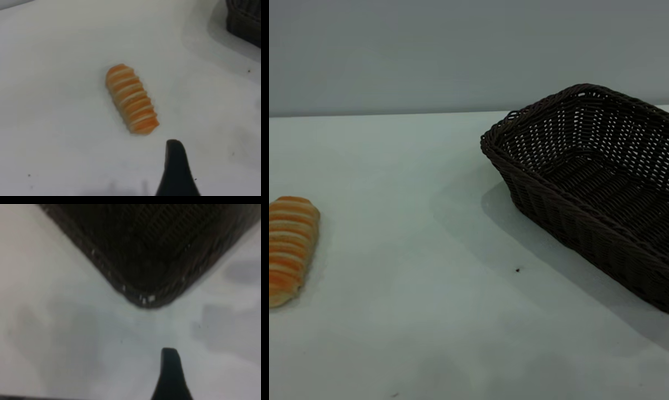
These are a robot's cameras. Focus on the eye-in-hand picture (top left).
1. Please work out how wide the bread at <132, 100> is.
6.6 centimeters
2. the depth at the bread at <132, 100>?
45.9 centimeters
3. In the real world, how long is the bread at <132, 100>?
14.7 centimeters
